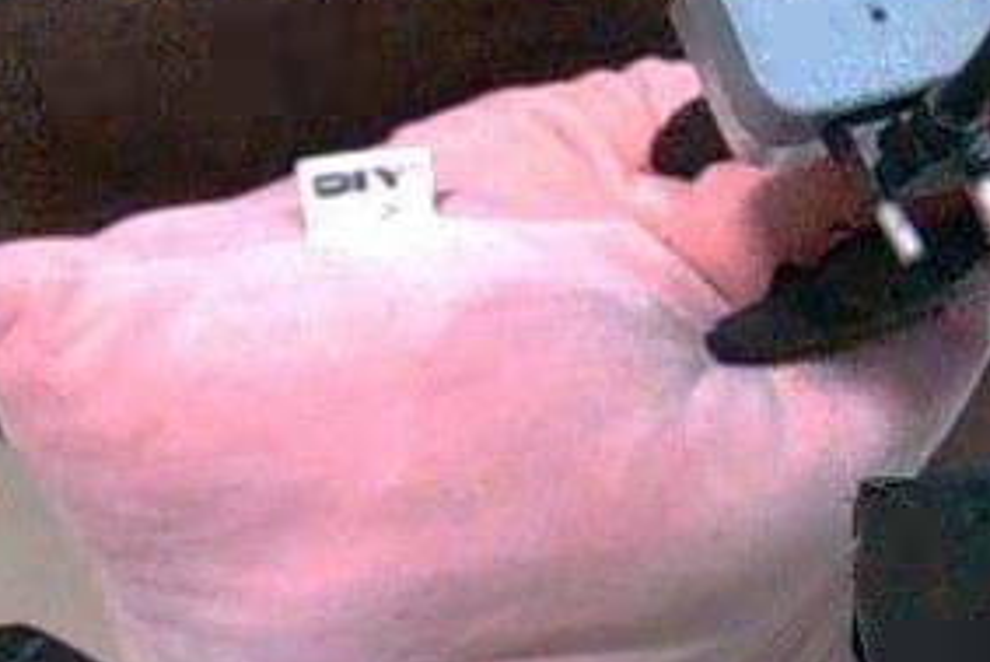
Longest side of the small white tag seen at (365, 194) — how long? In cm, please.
about 3.2 cm
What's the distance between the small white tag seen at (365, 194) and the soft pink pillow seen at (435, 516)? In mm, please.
about 78 mm
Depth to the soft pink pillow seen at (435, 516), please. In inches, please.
about 13.4 in
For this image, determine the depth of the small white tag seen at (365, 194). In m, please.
about 0.328 m
